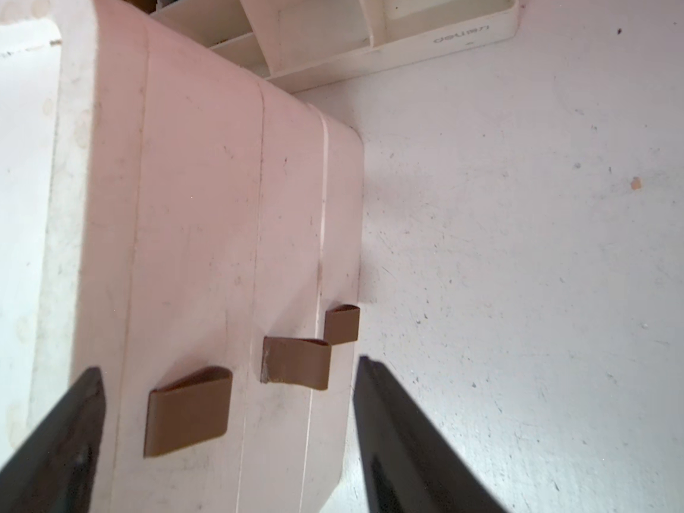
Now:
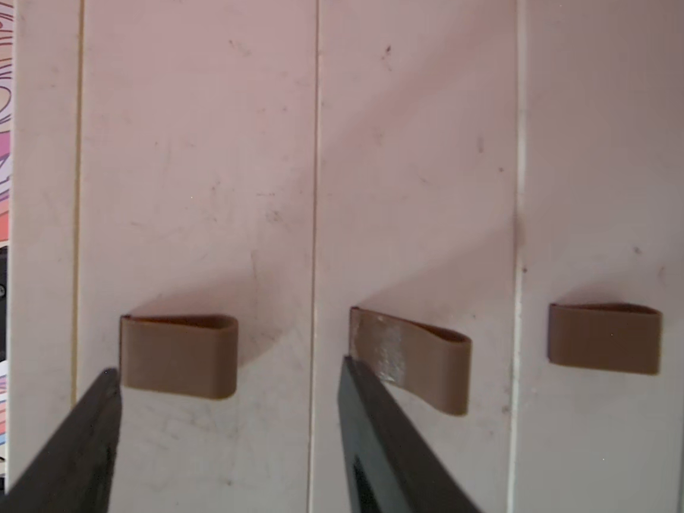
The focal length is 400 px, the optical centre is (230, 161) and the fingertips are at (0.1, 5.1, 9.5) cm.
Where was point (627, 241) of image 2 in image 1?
[345, 270]
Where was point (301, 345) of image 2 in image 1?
[243, 373]
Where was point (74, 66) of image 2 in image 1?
[136, 159]
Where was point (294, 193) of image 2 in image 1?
[247, 261]
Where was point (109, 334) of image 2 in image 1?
[140, 413]
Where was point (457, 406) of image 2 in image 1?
[323, 384]
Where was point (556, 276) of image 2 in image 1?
[328, 295]
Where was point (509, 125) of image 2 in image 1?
[319, 208]
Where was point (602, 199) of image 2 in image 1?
[340, 253]
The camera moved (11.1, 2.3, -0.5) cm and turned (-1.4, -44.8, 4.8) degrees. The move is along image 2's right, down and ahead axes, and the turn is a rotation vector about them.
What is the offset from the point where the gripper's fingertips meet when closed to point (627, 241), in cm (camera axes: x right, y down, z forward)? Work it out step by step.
Same point in image 1: (345, 270)
Lens distortion: small
Without the rotation = (345, 270) rotated by (1.4, 44.8, -4.8) degrees = (967, 319)
Disparity in x = 967 - 627 = 340 px
Pixels from centre = 967 - 230 = 737 px
Depth = (focal length · move right - pixels from centre · move ahead) / disparity = (400 · 11.1 - 737 · (-0.5)) / 340 = (4440 - (-368.5)) / 340 = 4808.5 / 340 = 14.1 cm
Right of the camera ≈ 14.1 cm
Down from the camera ≈ 2.6 cm
Offset = (right, down, depth) - fingertips = (14.1, 2.6, 14.1) - (0.1, 5.1, 9.5) = (14.0, -2.5, 4.6) cm
Would closing now pinch that exact spot? no
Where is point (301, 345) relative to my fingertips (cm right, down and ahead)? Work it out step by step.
Same point in image 1: (243, 373)
Lens distortion: small
Without the rotation = (243, 373) rotated by (1.4, 44.8, -4.8) degrees = (682, 438)
Disparity in x = 682 - 301 = 381 px
Pixels from centre = 682 - 230 = 452 px
Depth = (focal length · move right - pixels from centre · move ahead) / disparity = (400 · 11.1 - 452 · (-0.5)) / 381 = (4440 - (-226)) / 381 = 4666 / 381 = 12.2 cm
Right of the camera ≈ 2.2 cm
Down from the camera ≈ 5.3 cm
Offset = (right, down, depth) - fingertips = (2.2, 5.3, 12.2) - (0.1, 5.1, 9.5) = (2.1, 0.2, 2.7) cm
Would closing now pinch that exact spot? no
